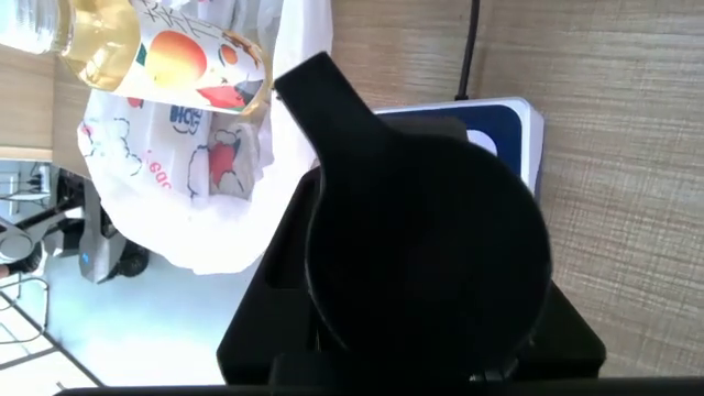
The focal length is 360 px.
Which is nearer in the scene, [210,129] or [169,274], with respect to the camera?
[210,129]

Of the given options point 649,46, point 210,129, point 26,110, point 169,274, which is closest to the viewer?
point 649,46

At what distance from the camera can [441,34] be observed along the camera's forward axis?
0.253m

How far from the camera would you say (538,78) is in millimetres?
223

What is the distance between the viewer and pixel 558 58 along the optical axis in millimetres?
217

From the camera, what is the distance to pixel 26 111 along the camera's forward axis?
0.553 metres

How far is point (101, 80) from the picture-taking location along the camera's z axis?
0.233m

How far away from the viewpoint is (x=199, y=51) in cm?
26.2

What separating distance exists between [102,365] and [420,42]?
101.69 inches

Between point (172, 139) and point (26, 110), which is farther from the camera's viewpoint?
point (26, 110)

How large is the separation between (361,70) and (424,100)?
0.200 feet

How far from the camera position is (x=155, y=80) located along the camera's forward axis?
0.247m

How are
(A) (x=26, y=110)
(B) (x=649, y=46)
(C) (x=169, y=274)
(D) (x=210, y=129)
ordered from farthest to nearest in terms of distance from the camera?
(C) (x=169, y=274) → (A) (x=26, y=110) → (D) (x=210, y=129) → (B) (x=649, y=46)

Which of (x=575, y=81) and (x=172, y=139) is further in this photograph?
(x=172, y=139)

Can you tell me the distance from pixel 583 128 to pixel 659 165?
42 millimetres

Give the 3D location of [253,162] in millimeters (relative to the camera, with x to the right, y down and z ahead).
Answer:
(-96, -33, 349)

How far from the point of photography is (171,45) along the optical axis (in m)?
0.243

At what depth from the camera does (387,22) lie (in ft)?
0.901

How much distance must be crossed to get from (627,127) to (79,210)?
1984 mm

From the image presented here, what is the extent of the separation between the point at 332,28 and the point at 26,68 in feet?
1.769

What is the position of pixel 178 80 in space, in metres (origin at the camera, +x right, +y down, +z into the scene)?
(-0.126, -0.083, 0.258)

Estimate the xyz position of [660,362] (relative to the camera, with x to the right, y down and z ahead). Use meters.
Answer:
(0.169, 0.092, 0.196)

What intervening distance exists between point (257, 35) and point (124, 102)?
16.6 centimetres
